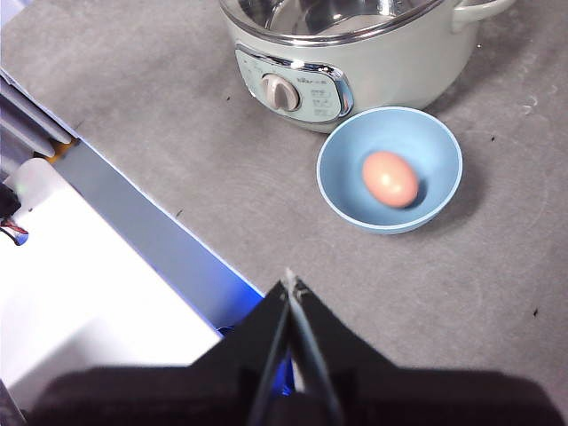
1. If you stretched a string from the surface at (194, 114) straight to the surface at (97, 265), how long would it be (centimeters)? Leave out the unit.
20.9
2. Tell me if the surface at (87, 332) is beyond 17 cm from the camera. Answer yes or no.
yes
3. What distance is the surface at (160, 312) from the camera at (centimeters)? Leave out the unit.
39.5
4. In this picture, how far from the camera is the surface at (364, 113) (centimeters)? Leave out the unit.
36.2
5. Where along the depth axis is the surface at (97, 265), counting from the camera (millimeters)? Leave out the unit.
435
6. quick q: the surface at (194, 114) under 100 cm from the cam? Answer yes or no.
yes
